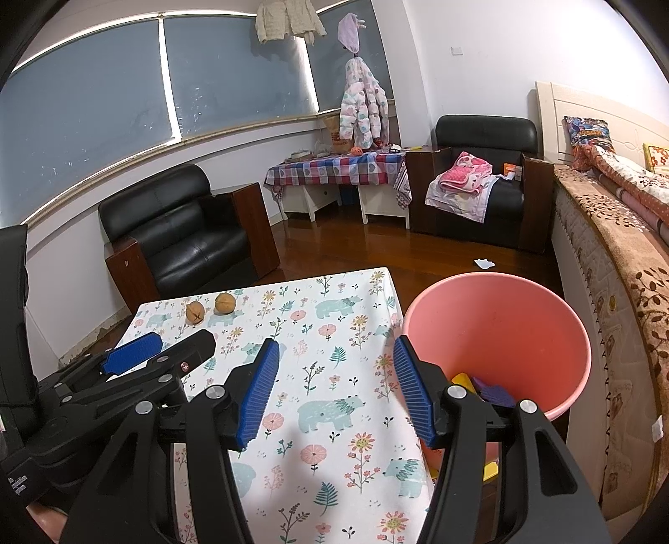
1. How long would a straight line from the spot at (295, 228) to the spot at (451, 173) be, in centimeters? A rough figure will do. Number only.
133
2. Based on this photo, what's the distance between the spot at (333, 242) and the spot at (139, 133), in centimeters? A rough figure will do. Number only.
161
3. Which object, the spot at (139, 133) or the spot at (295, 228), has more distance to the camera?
spot at (295, 228)
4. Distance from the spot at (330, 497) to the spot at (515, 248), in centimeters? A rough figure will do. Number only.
154
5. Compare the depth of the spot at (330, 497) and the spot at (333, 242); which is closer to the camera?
spot at (330, 497)
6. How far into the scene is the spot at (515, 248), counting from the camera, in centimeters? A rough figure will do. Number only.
123
